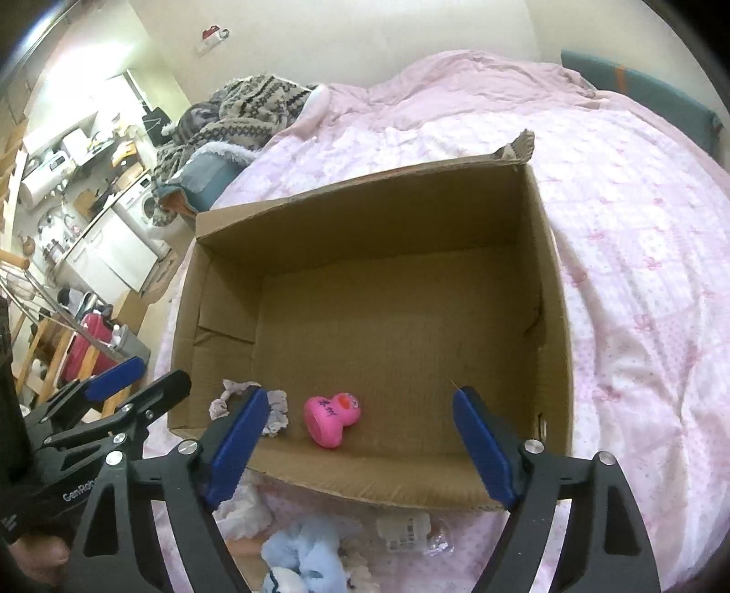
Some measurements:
Prompt: What's nearer the camera in this picture, the pink rubber duck @ (332, 418) or the spot at pixel (549, 399)?
Response: spot at pixel (549, 399)

Prompt: What's nearer the camera in this picture, the spot at pixel (576, 400) or the spot at pixel (501, 458)?
Response: spot at pixel (501, 458)

Prompt: What's nearer the camera in this picture, the spot at pixel (407, 550) or the spot at pixel (371, 310)?
Response: spot at pixel (407, 550)

Prompt: If I drew a straight line from the pink rubber duck @ (332, 418) to the spot at pixel (501, 458), how long would it be, in centimetres? Digits only.
Response: 15.3

Prompt: What's the depth to the spot at pixel (220, 370), in centimetres? Digits only.
Response: 25.1

